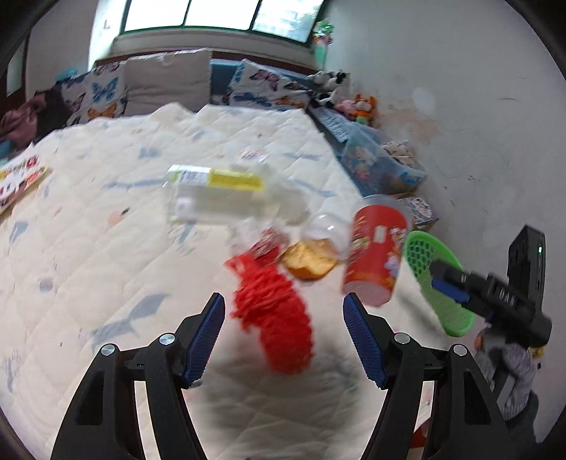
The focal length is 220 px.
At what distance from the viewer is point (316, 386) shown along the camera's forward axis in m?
0.165

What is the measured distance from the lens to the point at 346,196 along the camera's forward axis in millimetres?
374

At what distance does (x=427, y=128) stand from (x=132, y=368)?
1350 mm

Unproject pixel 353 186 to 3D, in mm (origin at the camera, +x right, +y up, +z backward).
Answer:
(143, 109, -408)

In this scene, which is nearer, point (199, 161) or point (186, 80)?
point (199, 161)

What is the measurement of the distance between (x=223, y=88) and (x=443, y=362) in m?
1.669

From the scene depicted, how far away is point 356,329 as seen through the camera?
94 millimetres

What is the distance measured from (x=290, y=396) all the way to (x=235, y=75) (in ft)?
5.378

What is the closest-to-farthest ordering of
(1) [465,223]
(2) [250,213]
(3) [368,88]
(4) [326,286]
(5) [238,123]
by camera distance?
(4) [326,286] < (2) [250,213] < (5) [238,123] < (1) [465,223] < (3) [368,88]

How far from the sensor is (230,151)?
0.364m

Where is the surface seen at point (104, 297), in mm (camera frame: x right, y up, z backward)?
(-173, -55, -155)

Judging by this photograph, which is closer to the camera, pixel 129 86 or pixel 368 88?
pixel 129 86

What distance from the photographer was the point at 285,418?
0.140 metres

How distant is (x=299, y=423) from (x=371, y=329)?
0.134 meters

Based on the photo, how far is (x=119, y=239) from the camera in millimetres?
197

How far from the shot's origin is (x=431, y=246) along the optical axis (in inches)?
18.49

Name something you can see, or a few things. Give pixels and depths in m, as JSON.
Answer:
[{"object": "cream quilt", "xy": [106, 248], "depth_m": 0.185}, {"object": "golden wrapper", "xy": [311, 260], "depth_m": 0.247}, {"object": "yellow label", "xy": [236, 180], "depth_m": 0.228}]

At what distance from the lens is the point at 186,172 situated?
0.688 feet
